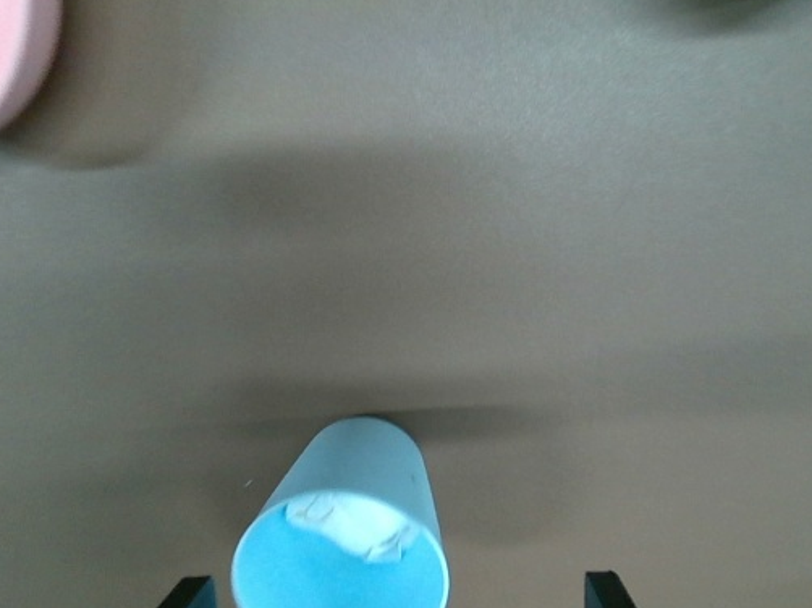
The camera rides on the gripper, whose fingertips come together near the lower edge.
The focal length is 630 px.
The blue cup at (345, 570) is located 12.4 centimeters from the end effector's fingertips.
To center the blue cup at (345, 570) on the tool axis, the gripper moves 3.2 centimeters left and 4.9 centimeters down.
